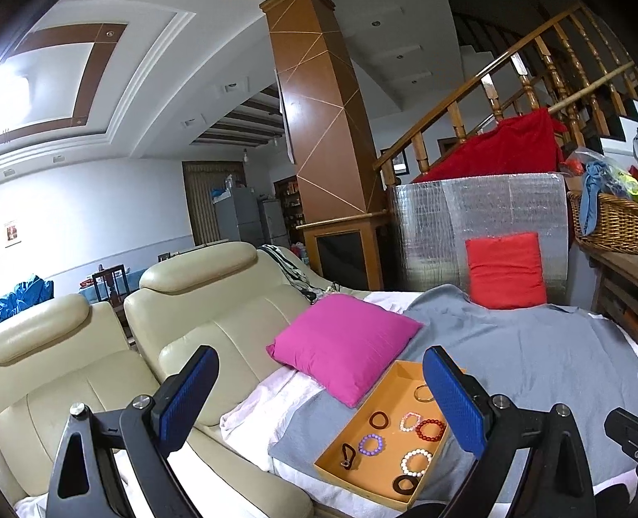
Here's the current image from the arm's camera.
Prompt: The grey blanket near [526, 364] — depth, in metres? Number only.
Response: 0.49

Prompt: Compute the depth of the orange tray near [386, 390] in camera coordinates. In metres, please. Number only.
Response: 0.58

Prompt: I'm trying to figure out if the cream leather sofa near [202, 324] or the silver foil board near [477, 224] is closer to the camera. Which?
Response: cream leather sofa

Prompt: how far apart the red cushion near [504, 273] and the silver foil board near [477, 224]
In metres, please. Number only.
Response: 0.30

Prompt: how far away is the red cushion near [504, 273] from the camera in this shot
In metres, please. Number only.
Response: 0.97

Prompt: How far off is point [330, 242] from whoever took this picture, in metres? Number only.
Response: 1.41

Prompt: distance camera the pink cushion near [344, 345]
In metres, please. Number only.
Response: 0.70

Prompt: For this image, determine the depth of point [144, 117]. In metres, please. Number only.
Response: 2.44

